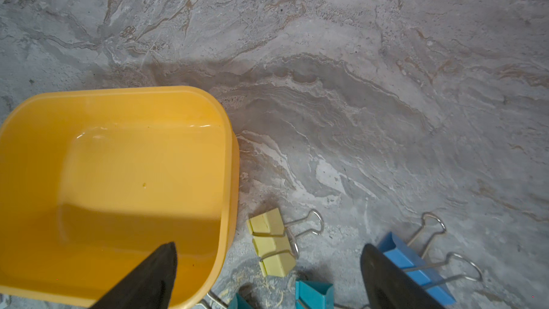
Measured sideways from the fingers, the position of the blue clip at <410, 264> is 11.4 cm to the right.
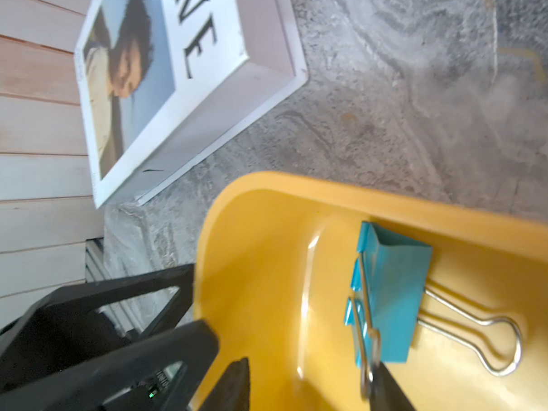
Measured sideways from the fingers, the position of the teal clip at <397, 292> is 3.4 cm to the right.
